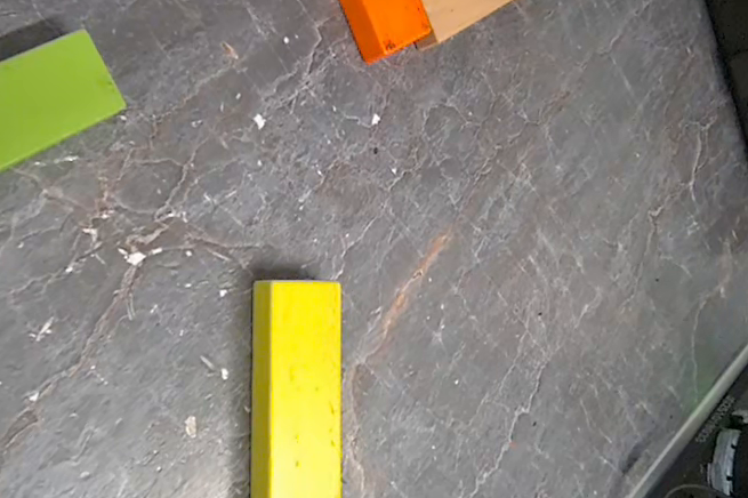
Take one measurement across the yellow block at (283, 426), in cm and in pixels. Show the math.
Physical size ~ 3.0 cm
Opposite edges: (252, 426), (340, 426)
Size in the image = 340 - 252 = 88 px
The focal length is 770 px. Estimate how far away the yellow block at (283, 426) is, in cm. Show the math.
Depth = focal length * physical size / size in the image = 770 * 3.0 / 88 = 26.2 cm
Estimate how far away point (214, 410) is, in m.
0.253
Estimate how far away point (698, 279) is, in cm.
44.8
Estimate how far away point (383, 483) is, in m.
0.294
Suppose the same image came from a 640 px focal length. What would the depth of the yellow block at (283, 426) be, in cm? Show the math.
Depth = focal length * physical size / size in the image = 640 * 3.0 / 88 = 21.8 cm
